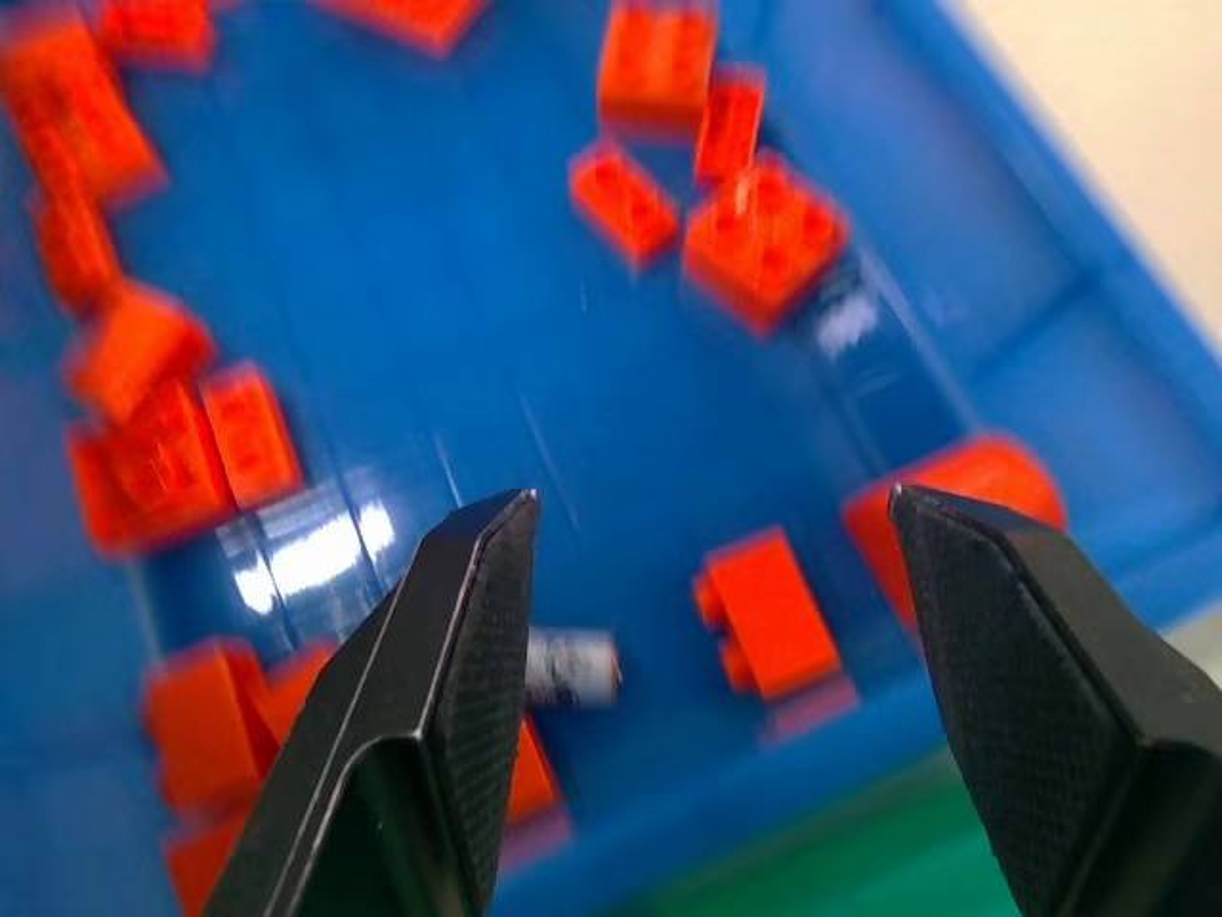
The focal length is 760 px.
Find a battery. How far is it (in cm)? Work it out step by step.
Position in the image: (569, 663)
Opposite edges: (572, 631), (572, 705)
Span in the image = 705 - 631 = 74 px
Physical span ~ 1.6 cm
Distance = focal length * physical span / span in the image = 760 * 1.6 / 74 = 16.4 cm
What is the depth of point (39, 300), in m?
0.202
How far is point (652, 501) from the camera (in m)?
0.180
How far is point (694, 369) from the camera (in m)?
0.190
